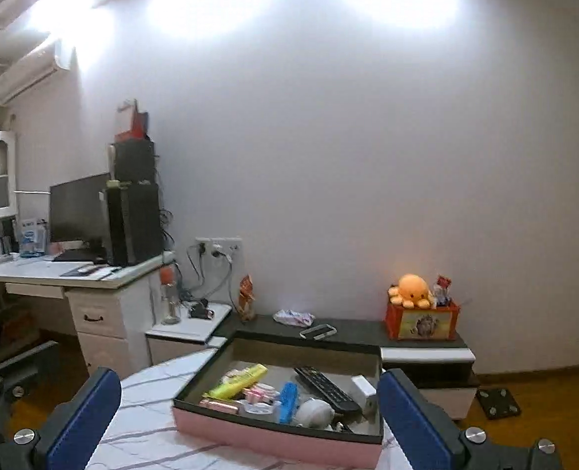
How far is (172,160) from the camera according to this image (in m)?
1.484

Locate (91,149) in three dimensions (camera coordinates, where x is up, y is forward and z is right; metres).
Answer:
(0.572, 1.531, -1.156)

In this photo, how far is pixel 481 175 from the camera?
4.303 ft

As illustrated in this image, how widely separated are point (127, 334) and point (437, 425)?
1.264 meters

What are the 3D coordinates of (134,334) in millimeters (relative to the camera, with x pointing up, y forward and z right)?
(-405, 1121, -650)

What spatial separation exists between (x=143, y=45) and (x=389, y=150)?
147.2 centimetres

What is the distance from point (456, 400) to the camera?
42.38 inches

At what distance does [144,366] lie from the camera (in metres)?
1.172

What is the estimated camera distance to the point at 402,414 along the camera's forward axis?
9.4 centimetres

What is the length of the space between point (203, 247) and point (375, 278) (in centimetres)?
87.6

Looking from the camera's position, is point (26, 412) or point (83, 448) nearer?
point (83, 448)

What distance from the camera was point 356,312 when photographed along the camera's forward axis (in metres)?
1.484

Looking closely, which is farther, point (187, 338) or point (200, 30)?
point (200, 30)

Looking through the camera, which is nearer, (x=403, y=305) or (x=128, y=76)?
(x=403, y=305)

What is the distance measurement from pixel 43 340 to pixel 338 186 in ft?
7.874

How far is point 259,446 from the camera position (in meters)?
0.318

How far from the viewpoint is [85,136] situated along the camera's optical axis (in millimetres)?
1525

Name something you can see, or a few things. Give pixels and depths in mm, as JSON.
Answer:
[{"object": "black remote", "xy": [325, 386], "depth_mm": 444}, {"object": "white ball", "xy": [315, 411], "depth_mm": 323}, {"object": "yellow highlighter", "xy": [241, 380], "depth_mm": 423}, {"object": "shallow pink box", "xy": [278, 436], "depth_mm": 311}, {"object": "white block", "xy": [362, 386], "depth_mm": 416}]
